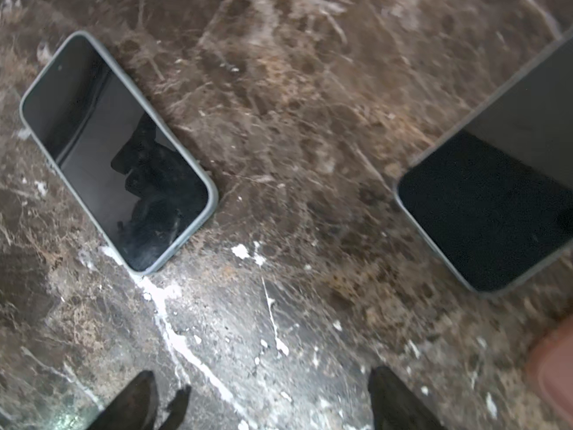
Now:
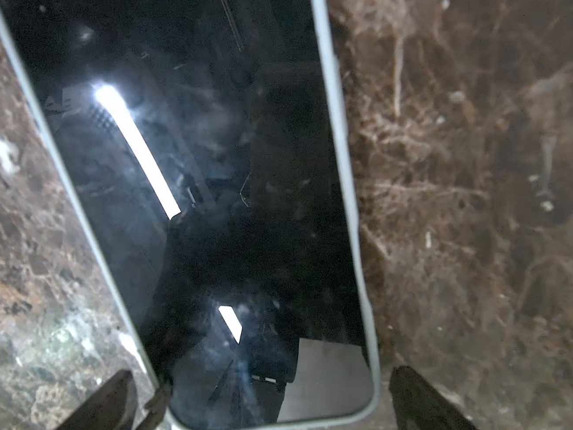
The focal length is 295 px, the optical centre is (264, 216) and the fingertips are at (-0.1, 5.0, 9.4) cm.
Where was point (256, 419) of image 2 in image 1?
[167, 242]
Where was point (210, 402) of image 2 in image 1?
[144, 247]
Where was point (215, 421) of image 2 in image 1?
[149, 257]
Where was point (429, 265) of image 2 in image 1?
[209, 122]
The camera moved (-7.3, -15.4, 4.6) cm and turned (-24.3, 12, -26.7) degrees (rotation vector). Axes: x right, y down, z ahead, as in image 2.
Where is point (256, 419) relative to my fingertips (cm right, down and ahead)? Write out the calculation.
Match in image 1: (167, 242)
Lens distortion: small
Corrected for the turn = (167, 242) rotated by (24.3, -12, 26.7) degrees = (111, 39)
Disparity in y = 39 - 419 = -380 px
Pixels from centre = 39 - 216 = -177 px
Depth = (focal length × move down - pixels from centre × move ahead) / disparity = (295 × (-15.4) - (-177) × 4.6) / (-380) = (-4543 - (-814.2)) / (-380) = -3728.8 / (-380) = 9.8 cm
Right of the camera ≈ -0.3 cm
Down from the camera ≈ 6.3 cm
Offset = (right, down, depth) - fingertips = (-0.3, 6.3, 9.8) - (-0.1, 5.0, 9.4) = (-0.2, 1.3, 0.4) cm
Between the fingers? maybe
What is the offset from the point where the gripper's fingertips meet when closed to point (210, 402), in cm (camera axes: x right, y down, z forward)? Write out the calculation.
Match in image 1: (144, 247)
Lens distortion: small
Corrected for the turn = (144, 247) rotated by (24.3, -12, 26.7) degrees = (80, 29)
Disparity in y = 29 - 402 = -373 px
Pixels from centre = 29 - 216 = -187 px
Depth = (focal length × move down - pixels from centre × move ahead) / disparity = (295 × (-15.4) - (-187) × 4.6) / (-373) = (-4543 - (-860.2)) / (-373) = -3682.8 / (-373) = 9.9 cm
Right of the camera ≈ -1.8 cm
Down from the camera ≈ 5.9 cm
Offset = (right, down, depth) - fingertips = (-1.8, 5.9, 9.9) - (-0.1, 5.0, 9.4) = (-1.7, 0.9, 0.5) cm
Between the fingers? yes
